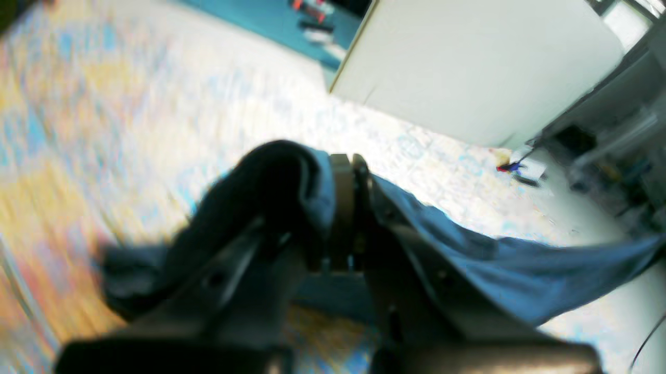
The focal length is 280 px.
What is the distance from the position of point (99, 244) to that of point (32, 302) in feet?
0.247

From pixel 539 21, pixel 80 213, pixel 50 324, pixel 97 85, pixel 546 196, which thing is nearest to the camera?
pixel 50 324

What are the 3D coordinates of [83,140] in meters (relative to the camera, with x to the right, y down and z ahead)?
(-0.359, -0.070, 0.393)

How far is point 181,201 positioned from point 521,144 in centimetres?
111.8

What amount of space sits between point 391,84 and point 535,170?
2.162 ft

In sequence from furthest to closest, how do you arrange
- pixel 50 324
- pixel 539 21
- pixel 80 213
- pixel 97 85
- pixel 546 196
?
pixel 546 196 → pixel 539 21 → pixel 97 85 → pixel 80 213 → pixel 50 324

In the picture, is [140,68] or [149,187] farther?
[140,68]

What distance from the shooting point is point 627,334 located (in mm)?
639

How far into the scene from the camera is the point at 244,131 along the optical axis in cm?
54.0

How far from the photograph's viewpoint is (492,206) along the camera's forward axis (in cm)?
77.1

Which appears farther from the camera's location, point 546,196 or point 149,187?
point 546,196

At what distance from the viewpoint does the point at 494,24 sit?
68.2 cm

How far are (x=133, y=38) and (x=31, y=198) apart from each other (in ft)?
1.372

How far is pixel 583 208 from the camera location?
105.2 cm

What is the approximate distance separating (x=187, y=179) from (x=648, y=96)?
1928mm

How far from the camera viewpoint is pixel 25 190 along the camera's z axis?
32.5 cm

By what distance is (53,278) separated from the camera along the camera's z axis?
0.944ft

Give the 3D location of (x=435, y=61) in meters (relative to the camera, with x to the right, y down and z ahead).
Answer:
(0.250, -0.335, 0.729)

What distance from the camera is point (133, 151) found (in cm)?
41.5

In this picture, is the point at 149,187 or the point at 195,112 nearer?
the point at 149,187

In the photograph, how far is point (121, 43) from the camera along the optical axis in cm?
55.4

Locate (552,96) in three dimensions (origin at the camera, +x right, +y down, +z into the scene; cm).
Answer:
(68.0, -29.7, 89.1)

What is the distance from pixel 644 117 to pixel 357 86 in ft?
4.937
